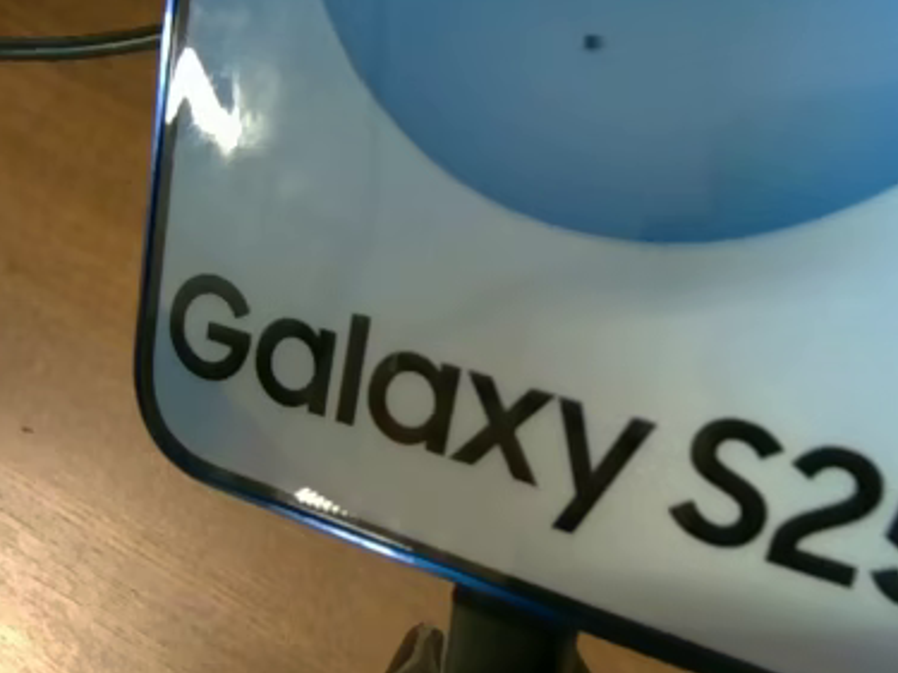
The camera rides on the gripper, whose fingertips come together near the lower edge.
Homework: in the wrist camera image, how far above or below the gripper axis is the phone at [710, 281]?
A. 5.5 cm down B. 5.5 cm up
B.
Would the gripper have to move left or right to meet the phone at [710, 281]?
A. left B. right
B.
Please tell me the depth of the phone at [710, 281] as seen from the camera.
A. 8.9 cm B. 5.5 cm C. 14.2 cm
B.
